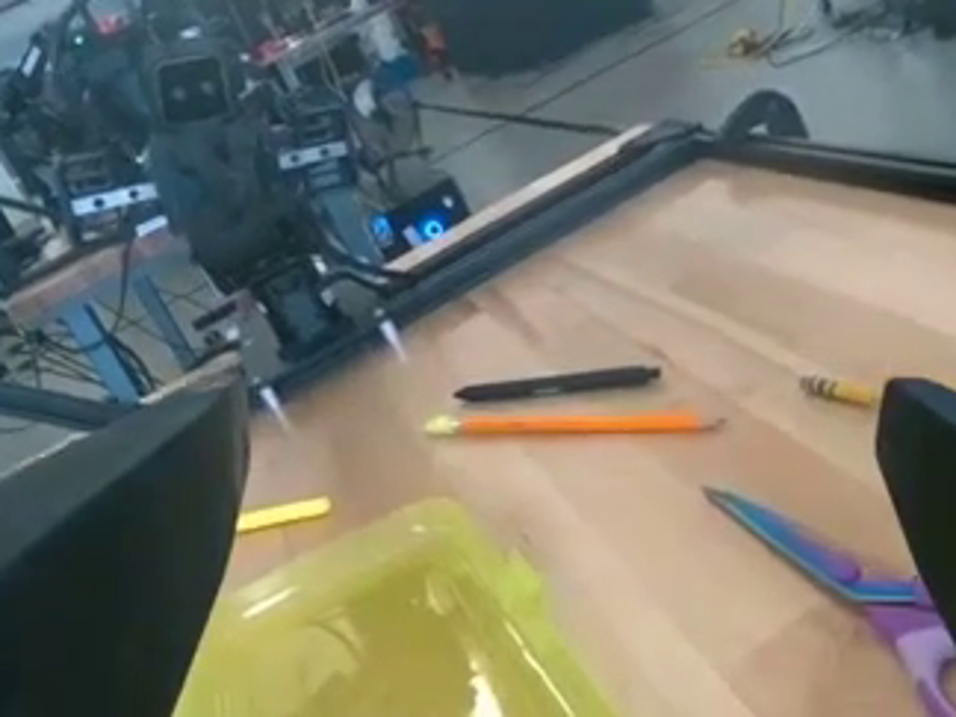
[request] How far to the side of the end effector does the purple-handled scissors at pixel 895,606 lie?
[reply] Right: 12.3 centimeters
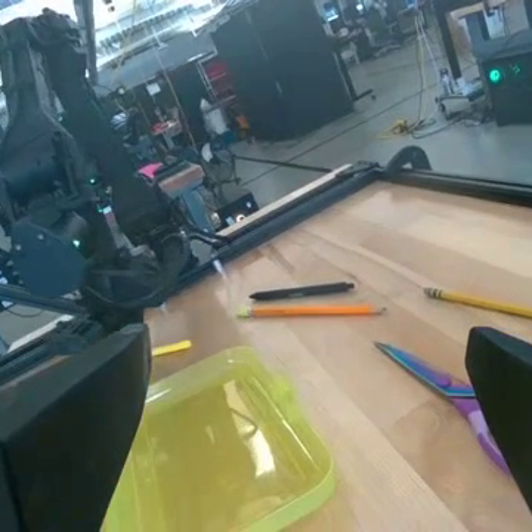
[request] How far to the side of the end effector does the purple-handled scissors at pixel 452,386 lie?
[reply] Right: 11.5 centimeters
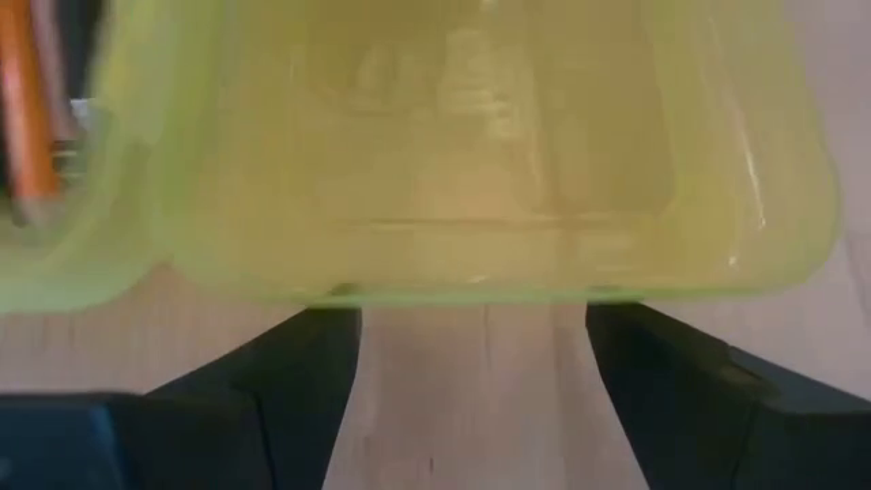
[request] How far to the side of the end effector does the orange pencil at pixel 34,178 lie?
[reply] Left: 10.8 centimeters
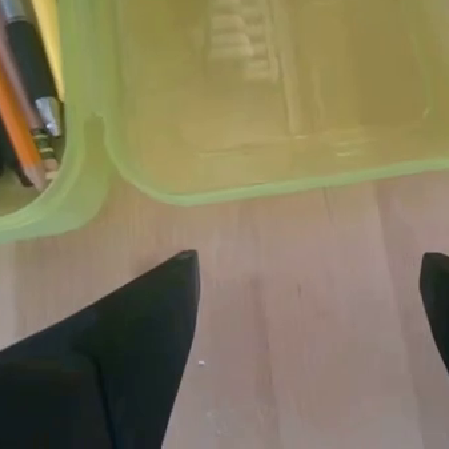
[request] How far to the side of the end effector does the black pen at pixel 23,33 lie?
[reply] Left: 11.4 centimeters
